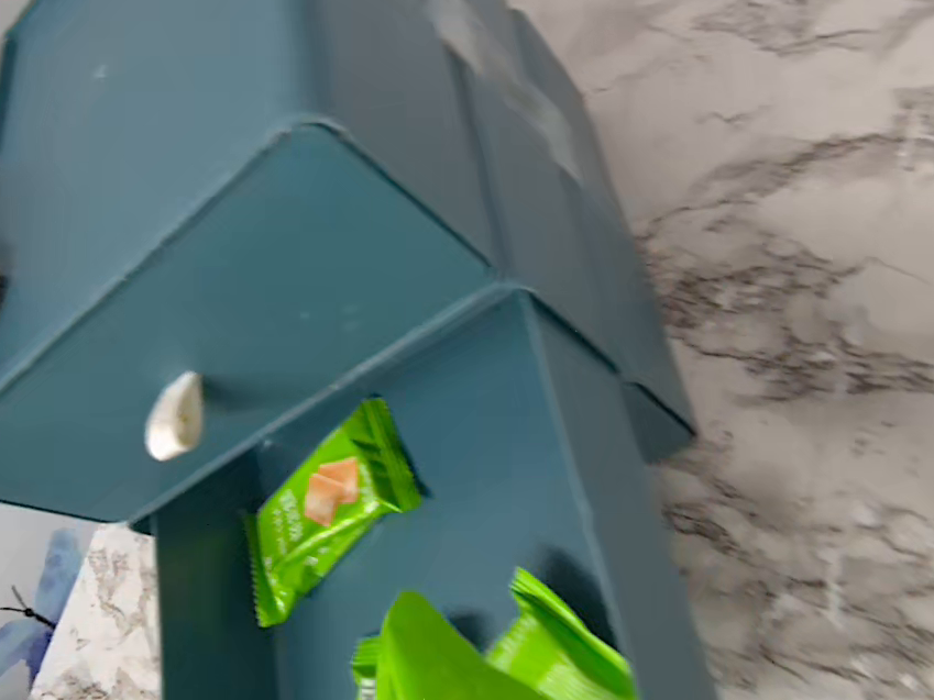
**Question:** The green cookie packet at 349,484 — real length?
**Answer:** 8.5cm

